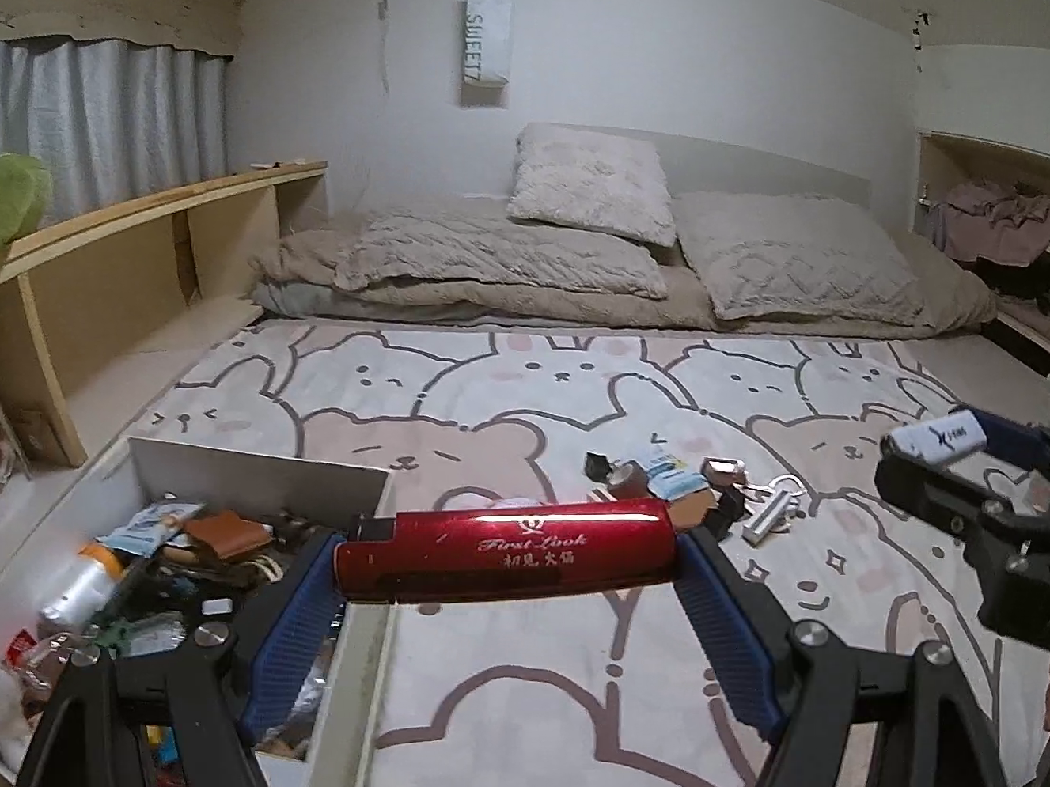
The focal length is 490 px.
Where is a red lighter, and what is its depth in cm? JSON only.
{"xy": [504, 550], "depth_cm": 10.5}
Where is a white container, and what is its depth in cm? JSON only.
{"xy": [251, 473], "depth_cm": 35.1}
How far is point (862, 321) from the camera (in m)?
0.913
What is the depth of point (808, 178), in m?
1.165
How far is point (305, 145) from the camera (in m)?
1.160
